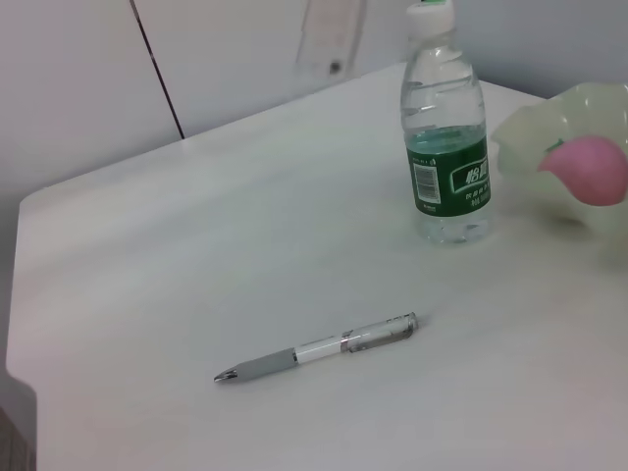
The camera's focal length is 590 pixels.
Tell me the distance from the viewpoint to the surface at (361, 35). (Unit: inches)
Approximately 34.7 inches.
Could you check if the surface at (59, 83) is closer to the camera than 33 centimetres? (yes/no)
No
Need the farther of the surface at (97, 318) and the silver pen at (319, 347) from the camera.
That's the surface at (97, 318).
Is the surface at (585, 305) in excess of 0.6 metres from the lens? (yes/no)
No
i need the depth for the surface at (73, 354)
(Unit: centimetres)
That's 45.5 centimetres.
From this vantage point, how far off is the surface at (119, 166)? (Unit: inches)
Roughly 31.2 inches.
